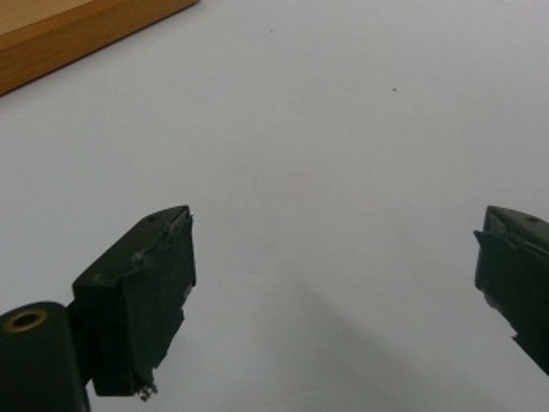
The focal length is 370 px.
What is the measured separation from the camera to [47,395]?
4.9cm

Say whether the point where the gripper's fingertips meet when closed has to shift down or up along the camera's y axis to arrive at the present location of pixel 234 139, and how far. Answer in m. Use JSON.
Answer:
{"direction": "up", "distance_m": 0.039}

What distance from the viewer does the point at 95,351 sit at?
67mm

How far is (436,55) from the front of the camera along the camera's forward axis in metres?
0.247

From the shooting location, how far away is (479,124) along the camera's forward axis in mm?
208

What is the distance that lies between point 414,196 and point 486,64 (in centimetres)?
14.4

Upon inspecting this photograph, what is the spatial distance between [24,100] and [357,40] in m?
0.196

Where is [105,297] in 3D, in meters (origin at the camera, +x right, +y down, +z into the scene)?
(-0.028, 0.015, 0.064)

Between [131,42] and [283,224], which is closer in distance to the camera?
[283,224]

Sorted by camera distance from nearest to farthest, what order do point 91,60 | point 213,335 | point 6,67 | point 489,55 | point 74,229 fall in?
point 213,335, point 74,229, point 6,67, point 91,60, point 489,55

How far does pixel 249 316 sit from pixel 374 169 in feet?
0.308

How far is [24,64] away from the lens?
18.9 cm

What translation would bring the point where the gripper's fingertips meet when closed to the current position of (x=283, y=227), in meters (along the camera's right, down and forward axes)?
(-0.013, 0.003, 0.046)

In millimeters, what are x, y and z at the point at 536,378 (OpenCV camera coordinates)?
(95, 63, 128)

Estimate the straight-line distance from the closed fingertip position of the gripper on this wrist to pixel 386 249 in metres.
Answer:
0.054

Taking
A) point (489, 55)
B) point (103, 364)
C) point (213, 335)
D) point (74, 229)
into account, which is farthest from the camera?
point (489, 55)

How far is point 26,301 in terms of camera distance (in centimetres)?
13.4

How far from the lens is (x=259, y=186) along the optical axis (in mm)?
169

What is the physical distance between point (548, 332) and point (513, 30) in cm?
30.5

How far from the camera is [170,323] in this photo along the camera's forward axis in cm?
8.2

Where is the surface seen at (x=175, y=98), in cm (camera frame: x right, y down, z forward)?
(-5.1, -5.6, 19.9)

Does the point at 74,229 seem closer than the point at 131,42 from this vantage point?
Yes

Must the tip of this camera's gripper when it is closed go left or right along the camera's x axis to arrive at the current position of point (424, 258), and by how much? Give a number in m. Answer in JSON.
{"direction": "right", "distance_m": 0.046}

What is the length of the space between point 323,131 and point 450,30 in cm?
16.2

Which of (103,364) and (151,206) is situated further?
(151,206)

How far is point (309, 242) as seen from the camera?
0.154 metres

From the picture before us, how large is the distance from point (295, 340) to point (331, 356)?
0.014 metres
